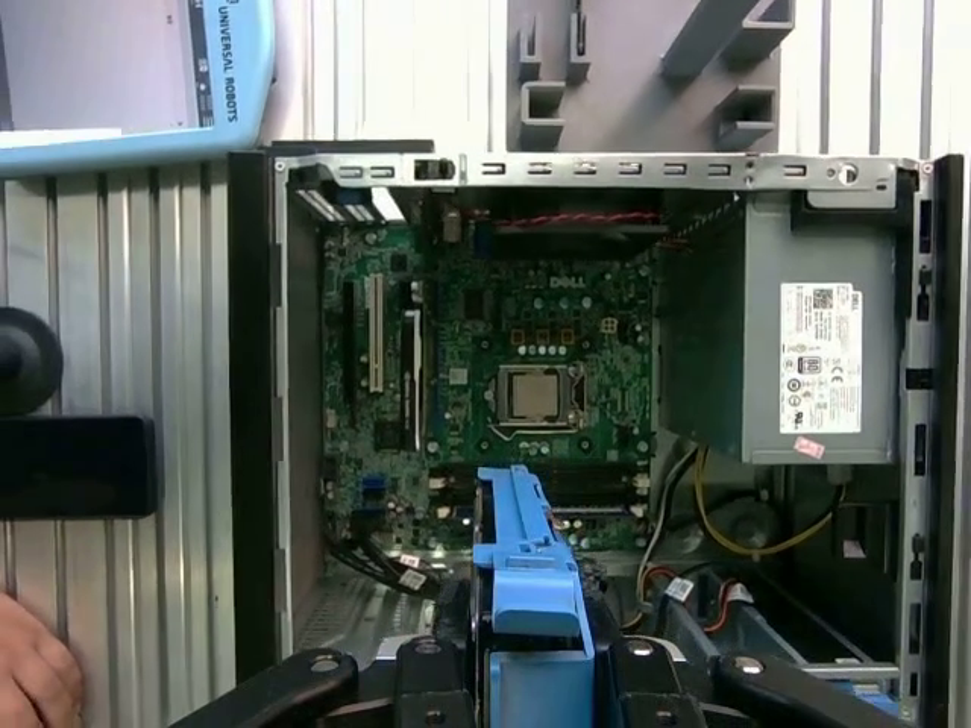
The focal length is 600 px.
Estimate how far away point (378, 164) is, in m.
0.287
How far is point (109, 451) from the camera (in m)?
0.451
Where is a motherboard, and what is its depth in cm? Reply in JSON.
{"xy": [471, 357], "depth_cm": 44.6}
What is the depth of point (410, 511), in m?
0.448
